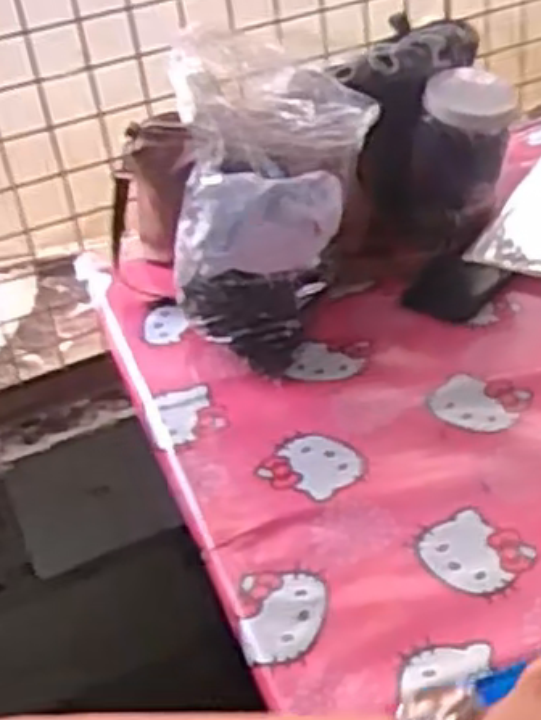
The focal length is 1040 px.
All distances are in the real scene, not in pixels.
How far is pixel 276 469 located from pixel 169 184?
34.0cm

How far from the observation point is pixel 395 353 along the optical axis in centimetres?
96.3

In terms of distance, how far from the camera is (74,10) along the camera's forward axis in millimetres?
1032

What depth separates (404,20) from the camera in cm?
114.1

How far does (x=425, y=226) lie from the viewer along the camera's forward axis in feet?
3.600

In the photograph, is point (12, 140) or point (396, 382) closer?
point (396, 382)

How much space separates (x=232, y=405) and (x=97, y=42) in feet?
1.360

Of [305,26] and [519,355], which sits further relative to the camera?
[305,26]

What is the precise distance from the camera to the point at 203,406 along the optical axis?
0.930 m

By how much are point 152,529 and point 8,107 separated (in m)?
0.562

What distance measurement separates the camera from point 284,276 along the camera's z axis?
927 millimetres

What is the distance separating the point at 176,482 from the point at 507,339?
1.091 ft

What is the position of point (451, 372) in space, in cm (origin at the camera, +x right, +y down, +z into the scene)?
(16.4, 1.2, 93.2)

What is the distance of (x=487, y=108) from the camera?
3.352 feet

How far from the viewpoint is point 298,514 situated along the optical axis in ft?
2.693

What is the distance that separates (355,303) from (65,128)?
36.1 cm

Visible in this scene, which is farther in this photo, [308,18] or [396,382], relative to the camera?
[308,18]

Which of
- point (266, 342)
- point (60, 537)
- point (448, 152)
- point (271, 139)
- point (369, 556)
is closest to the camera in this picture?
point (369, 556)

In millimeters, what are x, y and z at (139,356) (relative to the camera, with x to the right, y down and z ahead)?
(-128, -4, 1032)

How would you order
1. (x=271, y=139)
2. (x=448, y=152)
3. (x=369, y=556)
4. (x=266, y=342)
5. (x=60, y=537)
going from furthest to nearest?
(x=60, y=537) > (x=448, y=152) > (x=266, y=342) > (x=271, y=139) > (x=369, y=556)

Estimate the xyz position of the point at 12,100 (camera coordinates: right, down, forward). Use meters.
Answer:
(-0.262, -0.264, 1.060)

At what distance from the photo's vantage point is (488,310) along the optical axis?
1001mm

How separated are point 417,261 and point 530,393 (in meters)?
0.216
